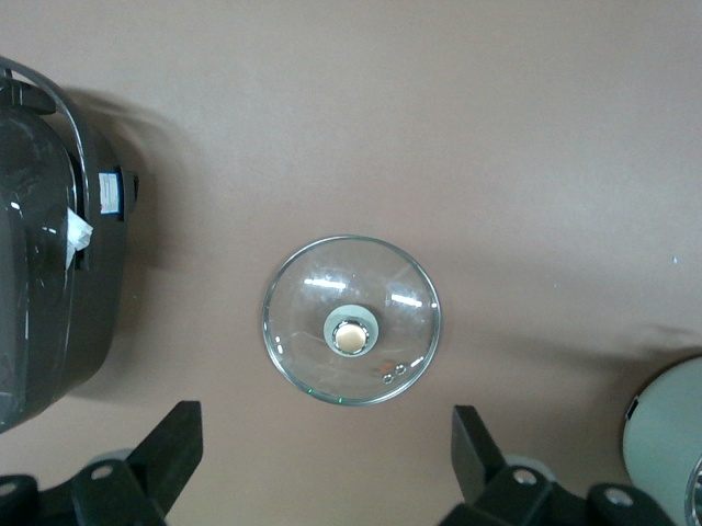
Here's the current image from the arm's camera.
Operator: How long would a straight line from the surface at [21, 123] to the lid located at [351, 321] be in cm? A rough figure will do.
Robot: 39 cm
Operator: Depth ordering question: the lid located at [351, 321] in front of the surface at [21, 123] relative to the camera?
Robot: No
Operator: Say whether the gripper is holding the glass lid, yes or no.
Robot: No, it isn't.
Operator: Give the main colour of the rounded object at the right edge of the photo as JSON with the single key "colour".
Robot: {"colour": "pale green"}
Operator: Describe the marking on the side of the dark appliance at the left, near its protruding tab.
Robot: A white label with a blue edge
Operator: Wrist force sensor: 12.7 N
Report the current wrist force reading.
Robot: 12.7 N
